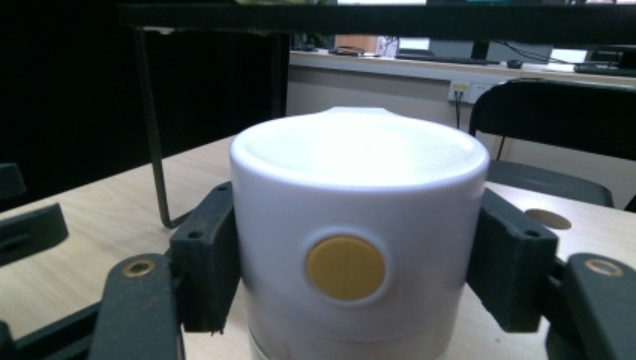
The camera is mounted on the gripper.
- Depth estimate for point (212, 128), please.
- Maybe 1.66 m.
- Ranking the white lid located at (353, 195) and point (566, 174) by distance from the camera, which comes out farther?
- point (566, 174)
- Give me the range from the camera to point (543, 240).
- Close to 0.07 m.
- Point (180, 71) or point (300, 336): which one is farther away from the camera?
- Point (180, 71) is farther.
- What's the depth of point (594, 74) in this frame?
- That's 1.29 m.
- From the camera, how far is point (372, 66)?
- Maybe 1.56 m.
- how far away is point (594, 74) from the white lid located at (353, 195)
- ~1.70 m
